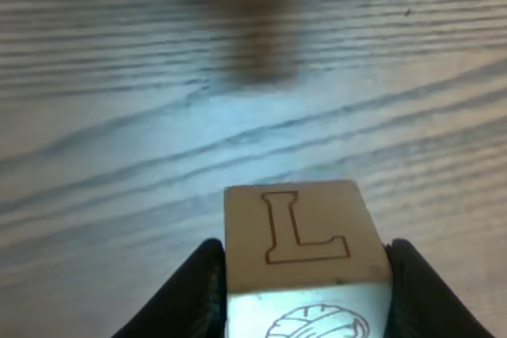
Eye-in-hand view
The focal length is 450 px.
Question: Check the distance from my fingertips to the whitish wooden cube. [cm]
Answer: 1.4 centimetres

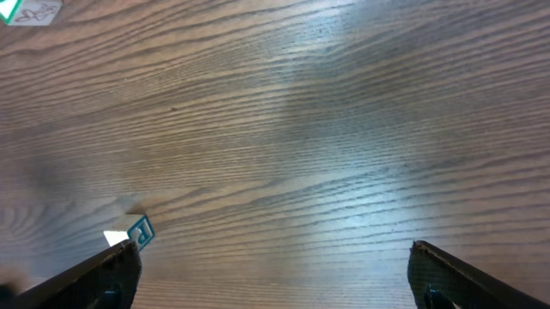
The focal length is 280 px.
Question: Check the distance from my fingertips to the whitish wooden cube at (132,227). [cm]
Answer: 23.2 centimetres

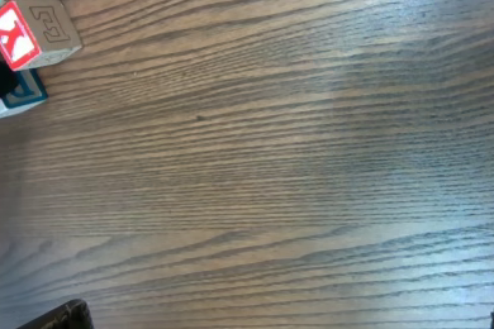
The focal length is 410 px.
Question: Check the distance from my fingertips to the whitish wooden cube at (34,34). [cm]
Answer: 21.8 centimetres

